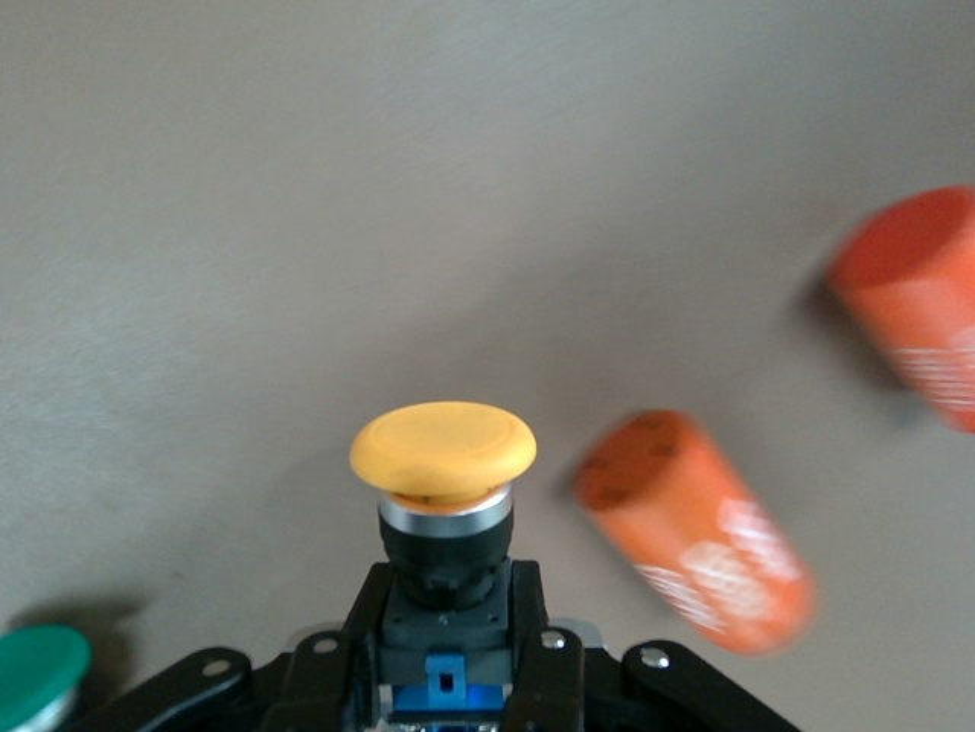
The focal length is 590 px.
Compute the norm of the vector from the yellow-capped button at (x=437, y=450) to the green button at (x=46, y=659). Roughly is fine.
Answer:
16 centimetres.
Estimate depth: the yellow-capped button at (x=437, y=450). Roughly is fine.
Answer:
12 centimetres.
Looking at the yellow-capped button at (x=437, y=450), how wide is it? Roughly is fine.
Answer:
4 centimetres.
